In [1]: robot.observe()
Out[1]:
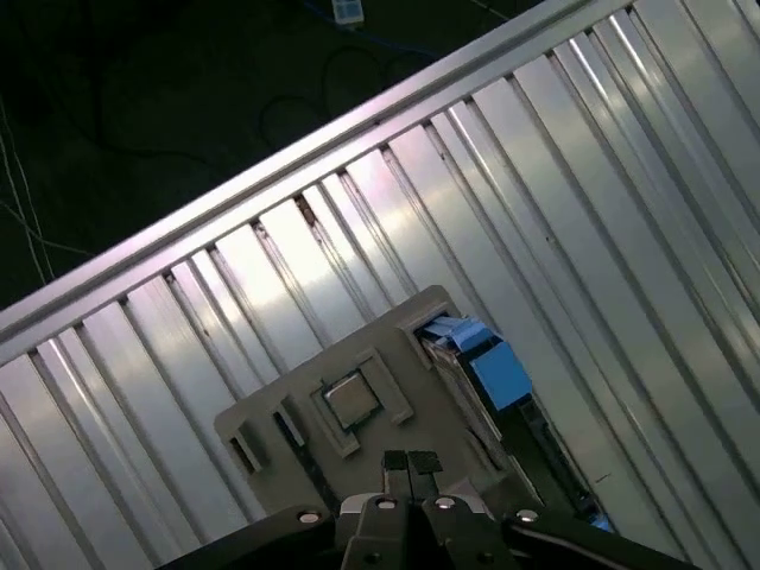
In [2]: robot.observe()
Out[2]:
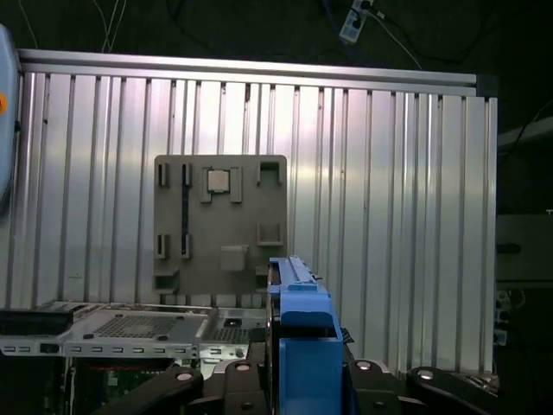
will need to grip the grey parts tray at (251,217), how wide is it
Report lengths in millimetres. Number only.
206
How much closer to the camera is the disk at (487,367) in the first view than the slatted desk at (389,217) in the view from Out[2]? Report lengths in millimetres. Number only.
340
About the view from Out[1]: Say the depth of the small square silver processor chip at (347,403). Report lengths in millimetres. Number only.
352
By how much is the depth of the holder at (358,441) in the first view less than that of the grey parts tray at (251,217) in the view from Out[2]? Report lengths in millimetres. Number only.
181
